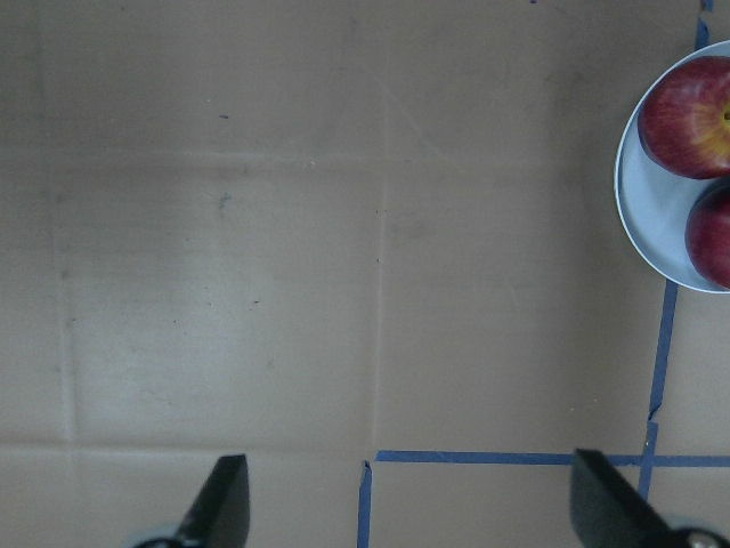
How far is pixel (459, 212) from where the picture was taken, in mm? Roughly 410 mm from the viewpoint.
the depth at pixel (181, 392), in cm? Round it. 43 cm from the camera.
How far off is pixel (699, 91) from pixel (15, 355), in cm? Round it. Straight line: 53 cm.
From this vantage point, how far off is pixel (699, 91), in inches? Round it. Estimated at 13 in.
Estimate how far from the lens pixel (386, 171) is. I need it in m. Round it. Somewhere near 0.40 m.
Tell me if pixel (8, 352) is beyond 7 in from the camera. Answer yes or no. yes
